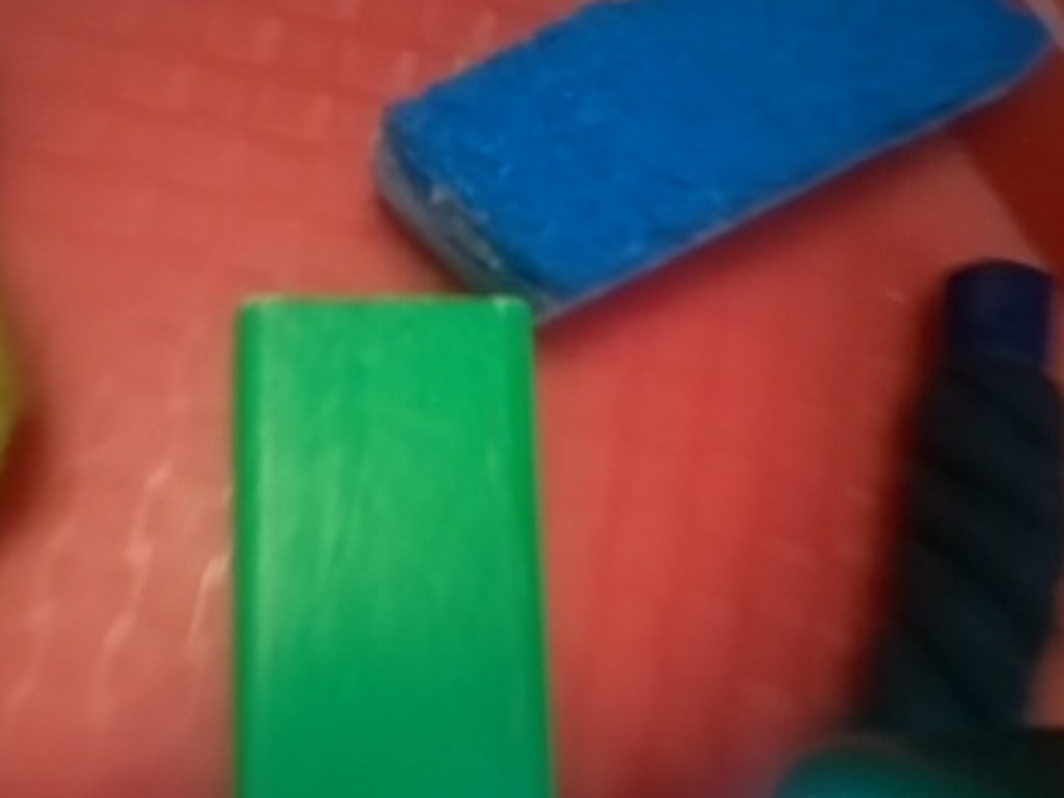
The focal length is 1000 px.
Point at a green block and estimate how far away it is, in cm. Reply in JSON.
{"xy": [391, 633], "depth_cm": 9.1}
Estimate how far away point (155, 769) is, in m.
0.101
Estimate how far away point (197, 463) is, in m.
0.106
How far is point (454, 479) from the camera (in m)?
0.094
